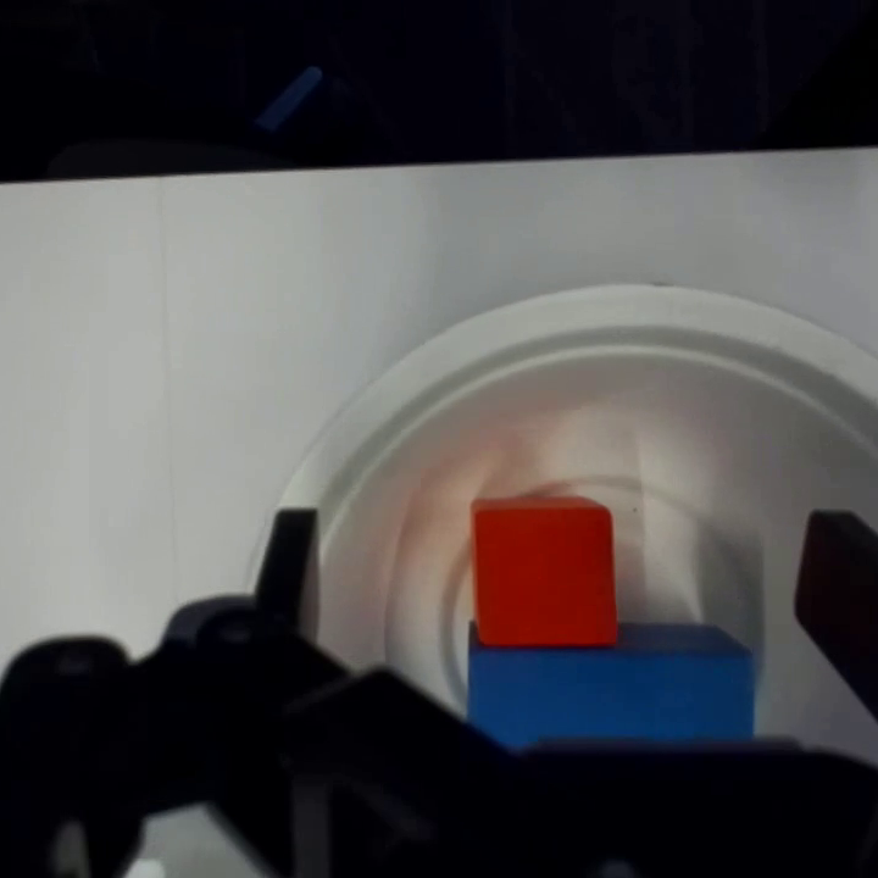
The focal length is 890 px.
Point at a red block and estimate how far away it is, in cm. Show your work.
Pixel: (542, 573)
Opposite edges: (541, 497), (546, 646)
Apparent size = sqrt((546 - 541)**2 + (646 - 497)**2) = 149 px
True size ~ 3.3 cm
Depth = focal length * true size / apparent size = 890 * 3.3 / 149 = 19.7 cm
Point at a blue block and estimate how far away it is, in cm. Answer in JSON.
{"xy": [611, 689], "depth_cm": 19.4}
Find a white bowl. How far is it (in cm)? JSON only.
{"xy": [637, 304], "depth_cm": 19.4}
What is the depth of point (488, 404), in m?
0.21
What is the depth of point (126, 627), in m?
0.24
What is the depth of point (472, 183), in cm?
23.5
